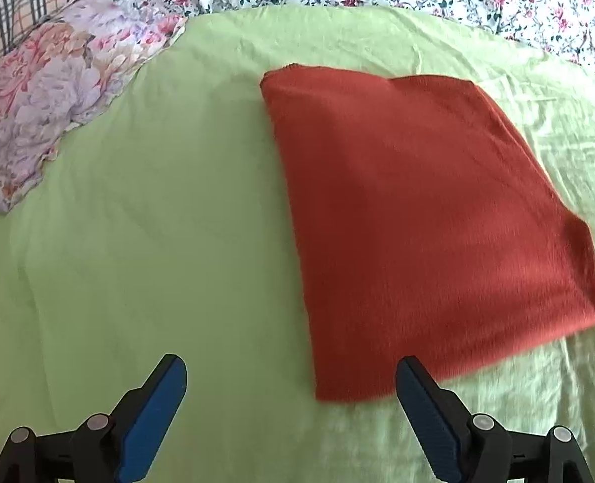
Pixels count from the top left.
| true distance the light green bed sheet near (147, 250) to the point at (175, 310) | 6cm |
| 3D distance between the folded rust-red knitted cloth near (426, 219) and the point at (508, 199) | 8cm |
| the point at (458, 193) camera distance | 20cm |
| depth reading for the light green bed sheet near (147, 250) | 23cm |
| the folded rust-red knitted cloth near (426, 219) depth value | 19cm |
